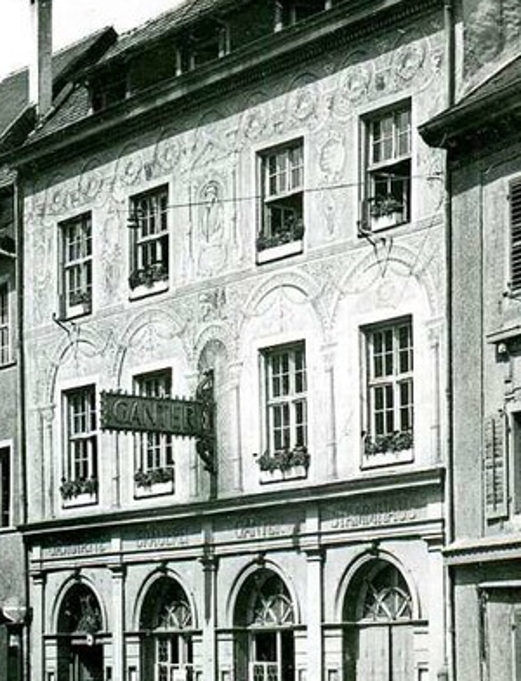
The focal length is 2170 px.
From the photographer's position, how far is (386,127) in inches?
952

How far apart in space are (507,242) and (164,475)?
5553 millimetres

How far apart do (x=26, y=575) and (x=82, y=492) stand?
3.71 ft

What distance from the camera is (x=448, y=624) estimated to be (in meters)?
23.2

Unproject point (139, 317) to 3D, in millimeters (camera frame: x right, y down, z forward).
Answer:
(-1370, -268, 24704)

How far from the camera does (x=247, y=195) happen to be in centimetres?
2497

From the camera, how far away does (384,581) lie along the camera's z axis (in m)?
24.7

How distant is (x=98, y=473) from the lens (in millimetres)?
25033

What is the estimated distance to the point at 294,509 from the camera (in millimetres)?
24883

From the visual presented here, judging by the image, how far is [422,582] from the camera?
24063mm

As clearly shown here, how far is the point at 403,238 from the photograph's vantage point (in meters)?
23.6

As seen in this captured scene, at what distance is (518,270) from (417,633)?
15.0 feet

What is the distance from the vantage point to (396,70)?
2427cm

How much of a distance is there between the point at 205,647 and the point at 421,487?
4.08 metres

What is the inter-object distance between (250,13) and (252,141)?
1618 mm

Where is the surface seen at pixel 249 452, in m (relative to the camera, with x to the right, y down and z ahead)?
(-0.13, 1.29, 25.07)

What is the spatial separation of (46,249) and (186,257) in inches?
62.5

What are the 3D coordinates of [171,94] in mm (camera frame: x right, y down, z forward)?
(-1054, -2886, 25395)
